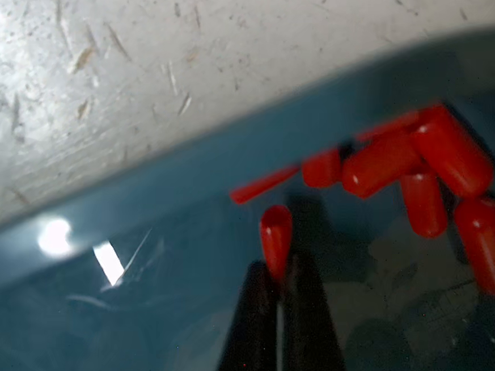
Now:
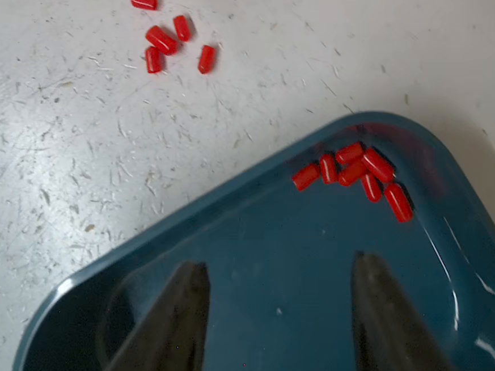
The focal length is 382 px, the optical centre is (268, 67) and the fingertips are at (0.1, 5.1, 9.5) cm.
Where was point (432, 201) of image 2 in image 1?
out of view
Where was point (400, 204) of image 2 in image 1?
[494, 252]
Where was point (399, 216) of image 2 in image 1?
[486, 283]
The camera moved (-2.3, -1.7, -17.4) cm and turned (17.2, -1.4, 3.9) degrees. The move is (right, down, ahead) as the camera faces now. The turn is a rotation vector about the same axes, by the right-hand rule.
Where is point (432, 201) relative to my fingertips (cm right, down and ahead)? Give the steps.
Match in image 1: out of view, so can't triangulate
Estimated depth ≈ 25.3 cm
Right of the camera ≈ 10.8 cm
Down from the camera ≈ 8.3 cm
Offset = (right, down, depth) - fingertips = (10.8, 8.3, 25.3) - (0.1, 5.1, 9.5) = (10.7, 3.2, 15.8) cm
Between the fingers? no
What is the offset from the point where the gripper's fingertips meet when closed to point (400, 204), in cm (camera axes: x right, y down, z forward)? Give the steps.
Match in image 1: (494, 252)
Lens distortion: small
Without the rotation = (494, 252) rotated by (-17.2, 1.4, -3.9) degrees = (579, 407)
Parallax in y = 407 - 204 = 203 px
Pixels from centre = 407 - 67 = 340 px
Depth = (focal length * move down - pixels from centre * move ahead) / parallax = (382 * (-1.7) - 340 * (-17.4)) / 203 = (-649.4 - (-5916)) / 203 = 5266.6 / 203 = 25.9 cm
Right of the camera ≈ 9.0 cm
Down from the camera ≈ 8.7 cm
Offset = (right, down, depth) - fingertips = (9.0, 8.7, 25.9) - (0.1, 5.1, 9.5) = (8.9, 3.6, 16.4) cm
Between the fingers? no
